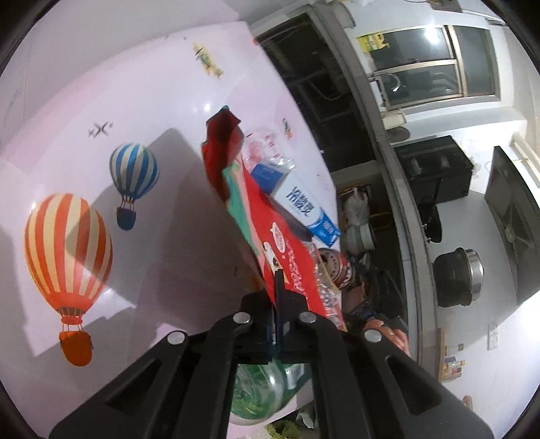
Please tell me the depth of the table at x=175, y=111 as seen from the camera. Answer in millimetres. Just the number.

153

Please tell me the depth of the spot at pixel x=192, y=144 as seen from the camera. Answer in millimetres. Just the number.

168

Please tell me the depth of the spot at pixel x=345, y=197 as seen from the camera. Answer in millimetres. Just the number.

1182

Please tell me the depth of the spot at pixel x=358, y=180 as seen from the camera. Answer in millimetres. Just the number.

1099

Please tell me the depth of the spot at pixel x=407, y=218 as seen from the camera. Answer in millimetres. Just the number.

747

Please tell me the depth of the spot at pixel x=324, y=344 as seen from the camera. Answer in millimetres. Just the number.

64

